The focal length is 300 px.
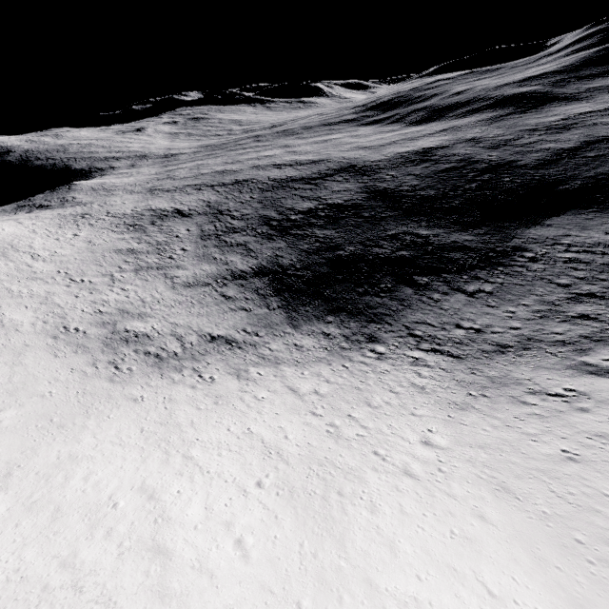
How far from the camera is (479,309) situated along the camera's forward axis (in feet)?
106

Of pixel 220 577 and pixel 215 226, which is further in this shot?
pixel 215 226

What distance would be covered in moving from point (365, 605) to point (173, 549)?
846cm

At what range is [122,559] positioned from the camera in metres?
13.2

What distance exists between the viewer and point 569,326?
2694cm

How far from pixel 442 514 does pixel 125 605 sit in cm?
1395

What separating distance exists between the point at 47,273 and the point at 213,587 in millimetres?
45001

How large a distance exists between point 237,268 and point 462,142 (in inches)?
2531

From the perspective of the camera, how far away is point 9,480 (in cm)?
1773

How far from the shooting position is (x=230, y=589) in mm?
11805

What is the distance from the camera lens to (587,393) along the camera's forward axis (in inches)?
830

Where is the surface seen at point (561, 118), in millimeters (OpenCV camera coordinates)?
(58168, -42040, 68812)

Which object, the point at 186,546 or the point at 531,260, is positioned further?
the point at 531,260

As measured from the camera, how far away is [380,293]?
38438mm

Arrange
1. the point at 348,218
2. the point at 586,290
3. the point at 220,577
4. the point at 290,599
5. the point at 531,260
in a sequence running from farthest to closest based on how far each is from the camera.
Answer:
the point at 348,218 > the point at 531,260 > the point at 586,290 > the point at 220,577 > the point at 290,599

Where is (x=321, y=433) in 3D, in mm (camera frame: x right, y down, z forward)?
(1178, 9124, 21547)

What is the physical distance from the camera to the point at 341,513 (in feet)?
49.8

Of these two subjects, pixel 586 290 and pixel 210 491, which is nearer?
pixel 210 491

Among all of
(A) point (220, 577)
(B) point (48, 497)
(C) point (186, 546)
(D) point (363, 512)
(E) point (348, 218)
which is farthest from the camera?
(E) point (348, 218)

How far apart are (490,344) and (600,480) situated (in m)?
13.4

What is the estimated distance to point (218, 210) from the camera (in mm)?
63844

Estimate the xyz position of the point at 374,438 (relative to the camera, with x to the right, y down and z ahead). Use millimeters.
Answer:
(4759, 9097, 20719)

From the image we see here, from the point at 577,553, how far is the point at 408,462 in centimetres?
768
